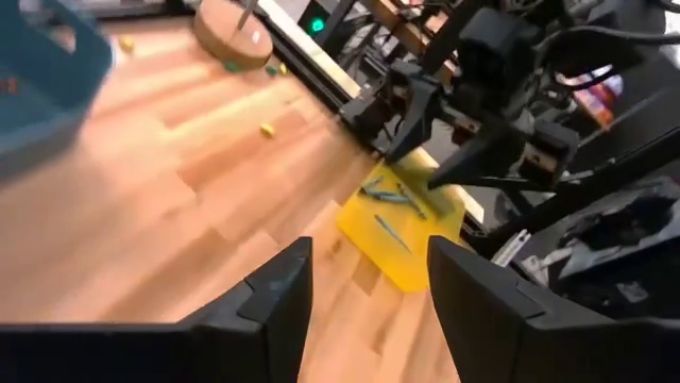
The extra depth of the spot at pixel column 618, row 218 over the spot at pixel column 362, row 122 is 108.9 centimeters.
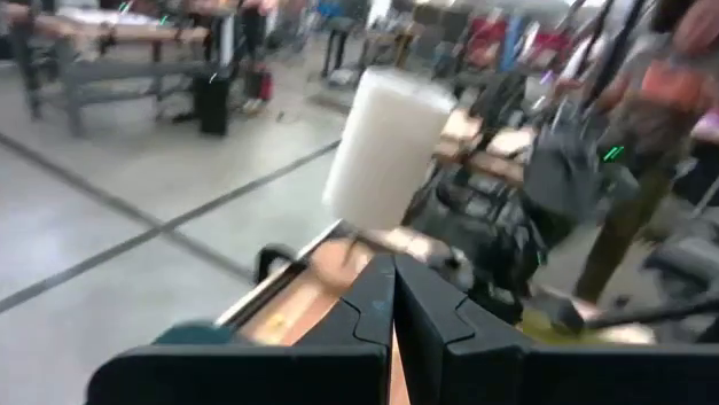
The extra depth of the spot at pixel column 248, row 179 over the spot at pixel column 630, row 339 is 227.4 centimeters.
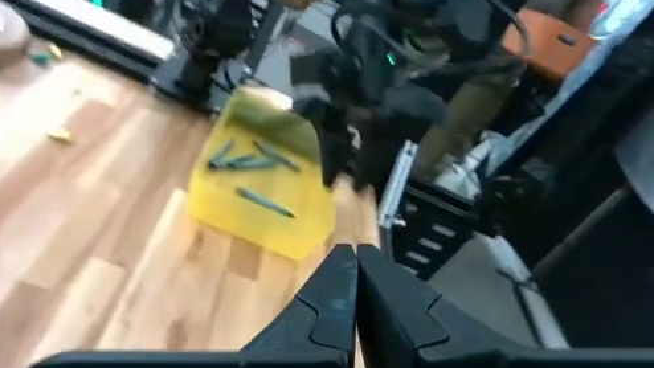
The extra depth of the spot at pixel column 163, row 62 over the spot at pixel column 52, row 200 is 25.8 centimeters.
